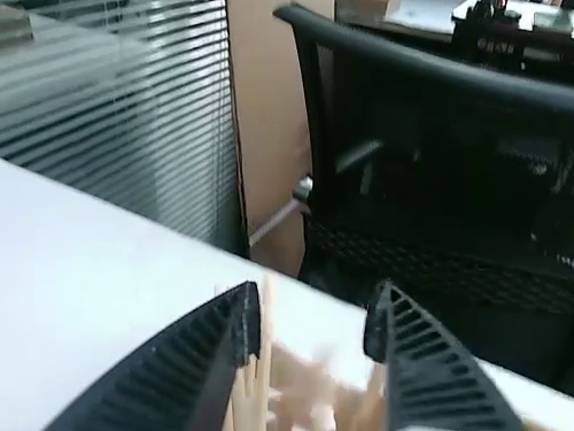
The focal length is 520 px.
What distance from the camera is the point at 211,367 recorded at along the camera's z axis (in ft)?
0.327

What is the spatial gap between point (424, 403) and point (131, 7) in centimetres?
91.4

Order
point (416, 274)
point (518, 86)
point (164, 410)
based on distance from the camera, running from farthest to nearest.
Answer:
1. point (416, 274)
2. point (518, 86)
3. point (164, 410)

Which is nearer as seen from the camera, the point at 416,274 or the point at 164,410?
the point at 164,410

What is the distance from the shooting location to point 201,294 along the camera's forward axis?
0.437 meters

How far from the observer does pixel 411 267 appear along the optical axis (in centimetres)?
67.8

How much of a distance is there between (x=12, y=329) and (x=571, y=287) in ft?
1.843

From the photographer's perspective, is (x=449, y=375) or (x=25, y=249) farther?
(x=25, y=249)

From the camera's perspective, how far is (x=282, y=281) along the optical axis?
45.5 cm

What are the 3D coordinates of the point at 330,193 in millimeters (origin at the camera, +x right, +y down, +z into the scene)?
(60, -30, 718)

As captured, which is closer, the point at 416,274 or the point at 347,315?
the point at 347,315

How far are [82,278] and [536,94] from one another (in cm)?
44.2

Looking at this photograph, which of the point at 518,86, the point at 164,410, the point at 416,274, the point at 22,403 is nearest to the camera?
the point at 164,410

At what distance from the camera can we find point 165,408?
0.089 m

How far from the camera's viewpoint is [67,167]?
0.844 m

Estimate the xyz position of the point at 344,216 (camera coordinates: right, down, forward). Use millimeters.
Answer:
(80, 2, 714)

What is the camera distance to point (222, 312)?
0.392 feet

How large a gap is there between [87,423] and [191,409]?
0.054ft

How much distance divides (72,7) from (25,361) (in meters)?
0.602

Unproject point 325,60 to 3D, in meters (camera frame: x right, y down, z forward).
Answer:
(0.046, -0.186, 0.622)

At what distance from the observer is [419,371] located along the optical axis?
9.6 cm

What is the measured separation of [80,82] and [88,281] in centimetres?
49.6

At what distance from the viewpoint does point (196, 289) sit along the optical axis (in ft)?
1.449
